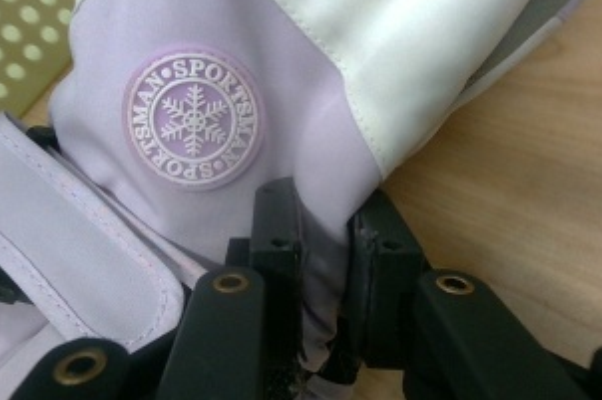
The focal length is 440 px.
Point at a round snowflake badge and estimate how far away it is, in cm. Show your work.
Position in the image: (194, 118)
Opposite edges: (192, 52), (192, 186)
Apparent span = 186 − 52 = 134 px
Actual span ≈ 2.6 cm
Depth = focal length × actual span / apparent span = 440 × 2.6 / 134 = 8.5 cm
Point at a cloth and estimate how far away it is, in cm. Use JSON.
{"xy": [321, 247], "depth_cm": 9.2}
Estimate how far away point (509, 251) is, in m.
0.139
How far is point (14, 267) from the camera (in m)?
0.087
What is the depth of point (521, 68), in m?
0.167
